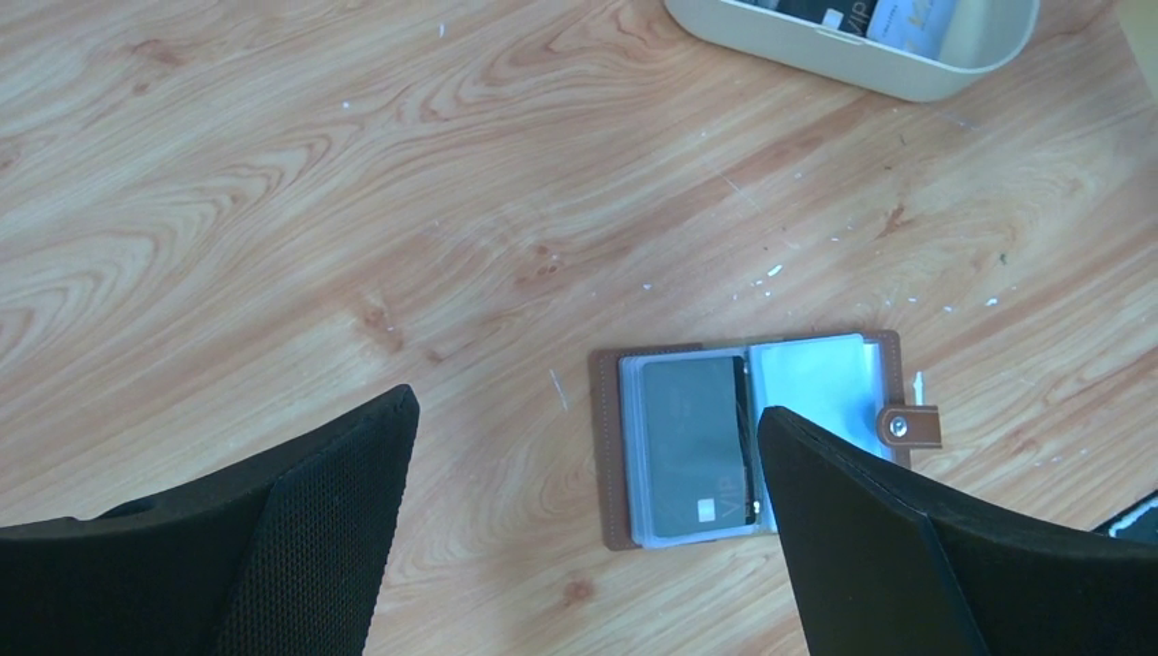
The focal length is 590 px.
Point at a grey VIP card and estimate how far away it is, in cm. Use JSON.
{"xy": [693, 388], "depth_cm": 29.4}
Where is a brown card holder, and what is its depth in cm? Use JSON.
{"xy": [906, 422], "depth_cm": 28.4}
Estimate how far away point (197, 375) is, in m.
0.295
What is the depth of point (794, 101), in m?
0.324
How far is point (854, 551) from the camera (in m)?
0.094
